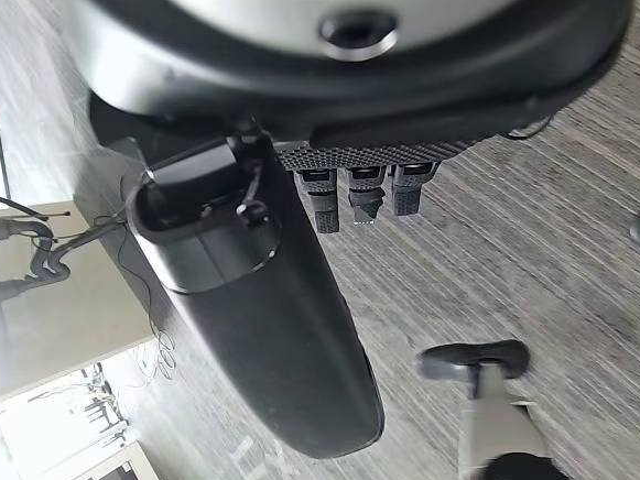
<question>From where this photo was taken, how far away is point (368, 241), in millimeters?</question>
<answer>722 mm</answer>
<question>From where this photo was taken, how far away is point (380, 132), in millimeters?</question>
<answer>62 mm</answer>
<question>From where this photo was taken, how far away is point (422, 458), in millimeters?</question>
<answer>755 mm</answer>
